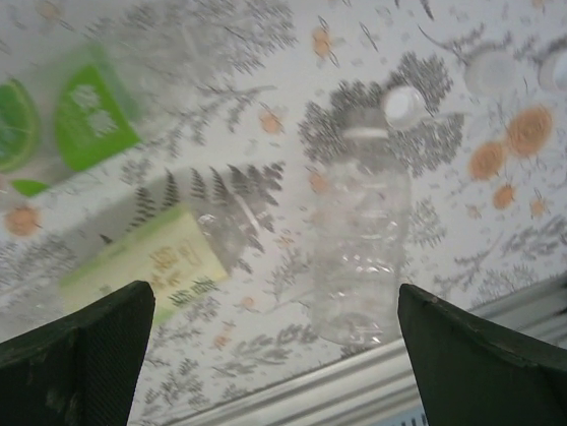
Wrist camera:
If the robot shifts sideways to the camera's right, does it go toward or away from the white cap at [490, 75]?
toward
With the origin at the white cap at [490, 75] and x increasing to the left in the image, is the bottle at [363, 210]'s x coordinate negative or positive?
positive
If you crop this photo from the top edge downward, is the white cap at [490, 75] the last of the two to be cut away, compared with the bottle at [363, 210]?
no
